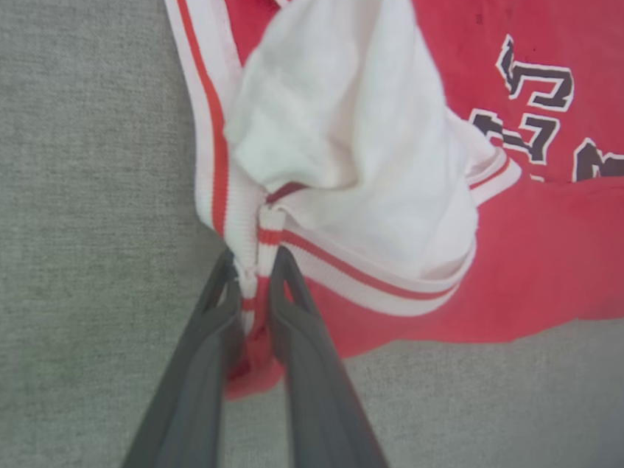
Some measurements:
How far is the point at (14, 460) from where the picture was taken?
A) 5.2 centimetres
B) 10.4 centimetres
B) 10.4 centimetres
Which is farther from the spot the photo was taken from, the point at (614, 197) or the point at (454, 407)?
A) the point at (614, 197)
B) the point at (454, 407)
A) the point at (614, 197)
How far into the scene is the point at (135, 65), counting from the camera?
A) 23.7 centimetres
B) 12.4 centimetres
B) 12.4 centimetres
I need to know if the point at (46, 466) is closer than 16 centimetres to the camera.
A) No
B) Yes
B) Yes
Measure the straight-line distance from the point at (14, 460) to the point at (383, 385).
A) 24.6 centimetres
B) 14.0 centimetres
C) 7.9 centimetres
B) 14.0 centimetres
